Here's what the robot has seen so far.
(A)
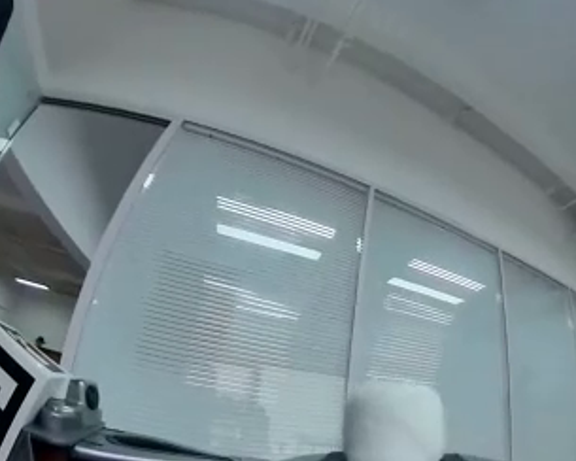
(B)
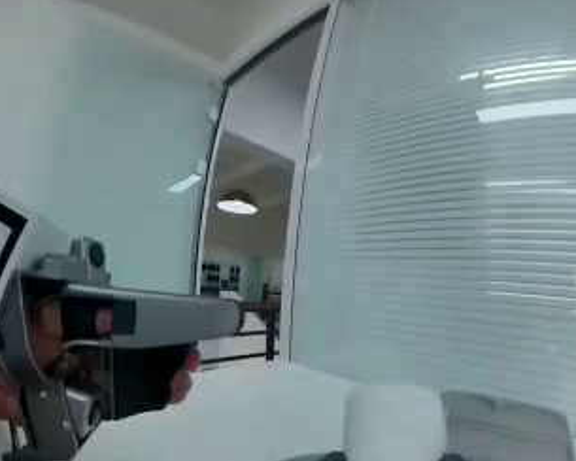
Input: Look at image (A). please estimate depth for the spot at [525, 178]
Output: 7 feet.
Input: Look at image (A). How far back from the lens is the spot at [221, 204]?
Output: 5 feet.
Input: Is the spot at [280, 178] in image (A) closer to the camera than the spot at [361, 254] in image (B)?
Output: No.
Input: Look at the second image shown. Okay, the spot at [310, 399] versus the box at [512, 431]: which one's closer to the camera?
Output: The box at [512, 431].
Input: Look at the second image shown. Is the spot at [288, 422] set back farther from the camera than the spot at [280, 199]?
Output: No.
